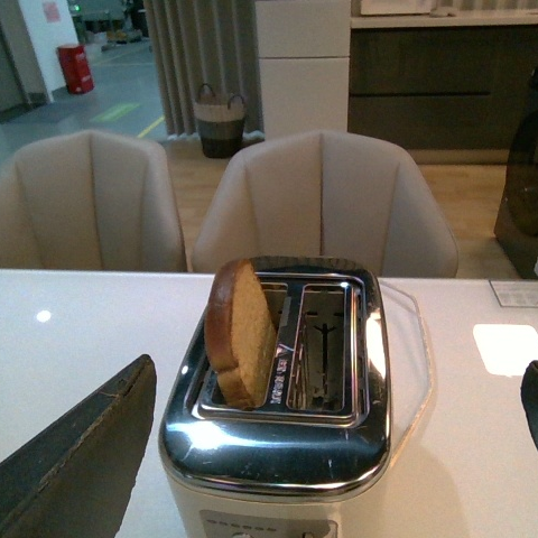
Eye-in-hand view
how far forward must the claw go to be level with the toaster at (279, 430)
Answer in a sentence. Along where the gripper points, the separation between its tips and the toaster at (279, 430) is 4.6 in.
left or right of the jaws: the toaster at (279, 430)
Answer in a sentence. With respect to the fingers, the toaster at (279, 430) is located on the left.
